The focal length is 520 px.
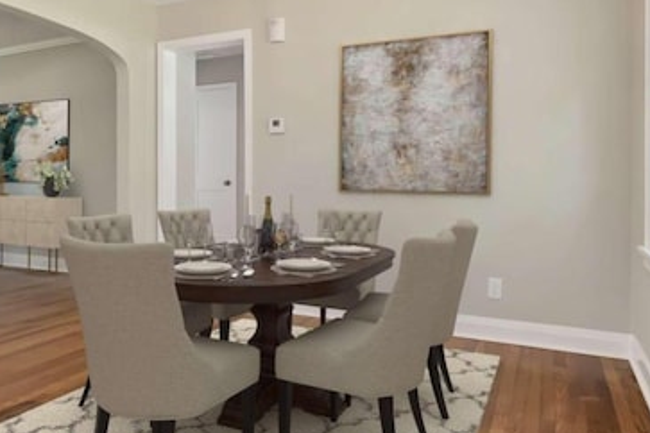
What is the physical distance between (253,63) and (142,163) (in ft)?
4.44

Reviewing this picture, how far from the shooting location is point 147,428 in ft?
7.42

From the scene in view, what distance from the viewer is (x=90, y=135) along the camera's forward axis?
18.2ft

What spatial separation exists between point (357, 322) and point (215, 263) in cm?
66

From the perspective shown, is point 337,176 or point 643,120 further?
point 337,176

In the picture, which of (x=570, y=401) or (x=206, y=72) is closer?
(x=570, y=401)

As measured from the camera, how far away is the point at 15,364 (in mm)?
2961

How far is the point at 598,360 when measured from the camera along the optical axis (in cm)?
321

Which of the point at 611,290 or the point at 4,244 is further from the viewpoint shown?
the point at 4,244

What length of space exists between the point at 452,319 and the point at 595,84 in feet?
6.13

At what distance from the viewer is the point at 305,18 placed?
393 centimetres

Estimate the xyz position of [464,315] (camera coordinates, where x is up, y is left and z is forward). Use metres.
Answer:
(-0.66, -0.94, 3.64)

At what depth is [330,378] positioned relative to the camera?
1.88m

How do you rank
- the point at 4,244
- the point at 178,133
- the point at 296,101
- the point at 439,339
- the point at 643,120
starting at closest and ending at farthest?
the point at 439,339 < the point at 643,120 < the point at 296,101 < the point at 178,133 < the point at 4,244

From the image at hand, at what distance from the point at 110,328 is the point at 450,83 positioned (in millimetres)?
2770

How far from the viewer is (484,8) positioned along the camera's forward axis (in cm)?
343

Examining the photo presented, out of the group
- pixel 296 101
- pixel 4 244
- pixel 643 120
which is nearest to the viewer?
pixel 643 120

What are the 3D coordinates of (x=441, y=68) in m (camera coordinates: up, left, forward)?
(1.02, -0.79, 3.54)

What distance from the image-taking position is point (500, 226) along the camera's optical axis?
11.5 feet

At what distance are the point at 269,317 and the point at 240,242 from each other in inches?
19.1

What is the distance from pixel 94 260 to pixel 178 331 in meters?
0.33

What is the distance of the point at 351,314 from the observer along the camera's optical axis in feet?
8.24

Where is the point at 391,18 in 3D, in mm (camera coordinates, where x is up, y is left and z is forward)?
(1436, -471, 3674)
